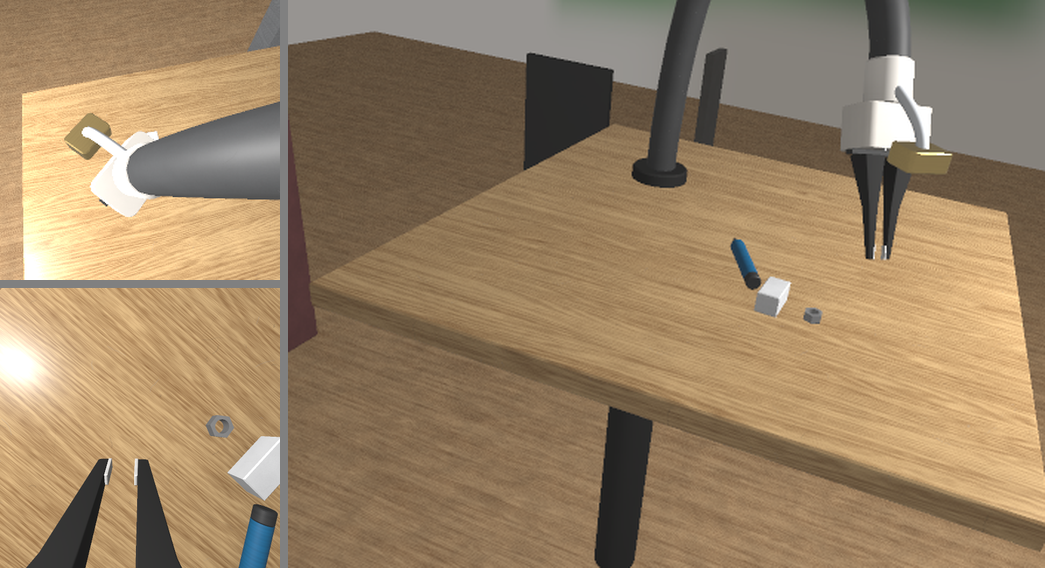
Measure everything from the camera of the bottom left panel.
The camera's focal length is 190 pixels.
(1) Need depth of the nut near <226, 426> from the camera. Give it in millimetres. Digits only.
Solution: 179
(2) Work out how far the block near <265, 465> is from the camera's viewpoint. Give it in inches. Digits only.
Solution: 6.3
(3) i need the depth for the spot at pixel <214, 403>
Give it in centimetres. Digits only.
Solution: 18.3
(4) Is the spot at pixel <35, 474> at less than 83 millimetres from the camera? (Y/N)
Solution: N
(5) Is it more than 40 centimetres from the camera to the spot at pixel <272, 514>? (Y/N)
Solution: N
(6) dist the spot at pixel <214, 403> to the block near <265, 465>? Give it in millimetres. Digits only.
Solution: 68
